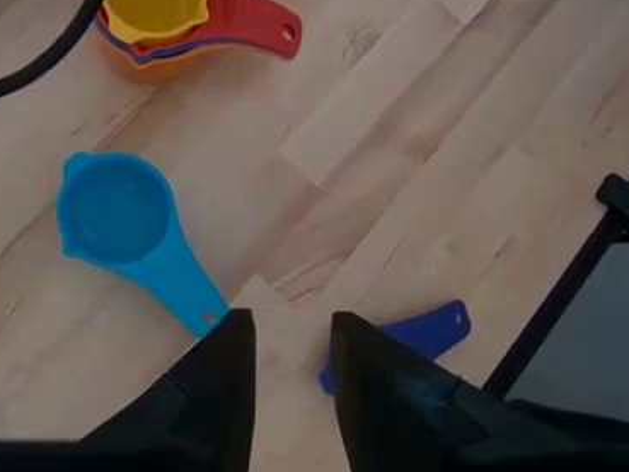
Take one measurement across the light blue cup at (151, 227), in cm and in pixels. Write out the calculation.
True size ~ 6.2 cm
Edges: (121, 276), (173, 194)
Size in the image = sqrt((173 - 121)**2 + (276 - 194)**2) = 97 px
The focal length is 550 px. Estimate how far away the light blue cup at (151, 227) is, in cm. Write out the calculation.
Depth = focal length * true size / size in the image = 550 * 6.2 / 97 = 35.2 cm
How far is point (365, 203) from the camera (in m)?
0.423
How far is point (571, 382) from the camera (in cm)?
143.5
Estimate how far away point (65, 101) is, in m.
0.383
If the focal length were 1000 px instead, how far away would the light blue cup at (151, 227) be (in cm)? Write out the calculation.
Depth = focal length * true size / size in the image = 1000 * 6.2 / 97 = 63.9 cm
